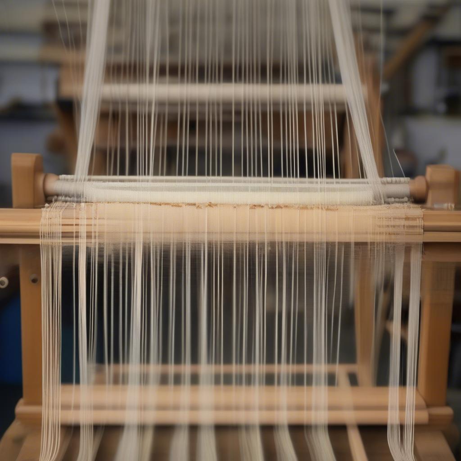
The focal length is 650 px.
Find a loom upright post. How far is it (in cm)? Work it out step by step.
Location: (29, 275)
Opposite edges: (25, 153), (33, 404)
Span in pixels = sqrt((33 - 25)^2 + (404 - 153)^2) = 251 px
Real span ≈ 55.0 cm
Distance from the camera = focal length * real span / span in pixels = 650 * 55.0 / 251 = 142.4 cm
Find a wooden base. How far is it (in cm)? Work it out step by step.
Location: (232, 407)
Opposite edges: (16, 407), (452, 414)
Span in pixels = sqrt((452 - 16)^2 + (414 - 407)^2) = 436 px
Real span ≈ 98.8 cm
Distance from the camera = focal length * real span / span in pixels = 650 * 98.8 / 436 = 147.3 cm
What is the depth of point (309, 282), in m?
1.420
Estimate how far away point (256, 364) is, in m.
1.459
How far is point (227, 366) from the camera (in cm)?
148.7
